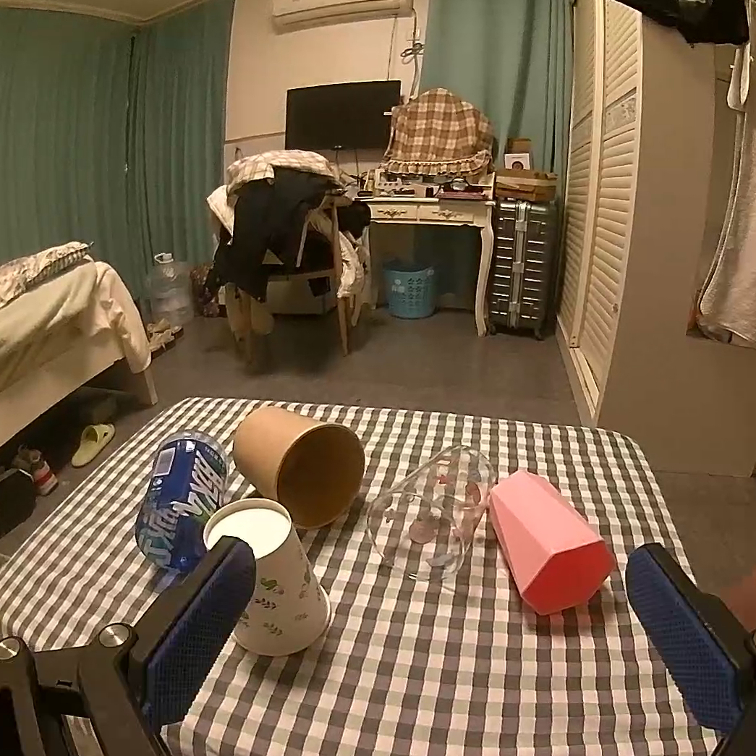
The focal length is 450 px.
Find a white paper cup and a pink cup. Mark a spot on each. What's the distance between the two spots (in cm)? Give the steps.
White paper cup: pixel (273, 590), depth ≈ 21.5 cm
Pink cup: pixel (548, 543), depth ≈ 25.4 cm
Gap across the image ≈ 15.5 cm
Depth gap = 25.4 - 21.5 = 3.9 cm
Total distance = sqrt(gap across the image^2 + depth gap^2) = sqrt(15.5^2 + 3.9^2) = 16.0 cm
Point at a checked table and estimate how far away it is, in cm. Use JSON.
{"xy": [443, 688], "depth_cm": 22.3}
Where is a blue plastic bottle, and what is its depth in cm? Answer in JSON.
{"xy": [183, 500], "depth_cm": 26.5}
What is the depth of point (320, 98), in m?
2.133
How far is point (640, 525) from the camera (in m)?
0.344
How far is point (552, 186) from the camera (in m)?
2.041
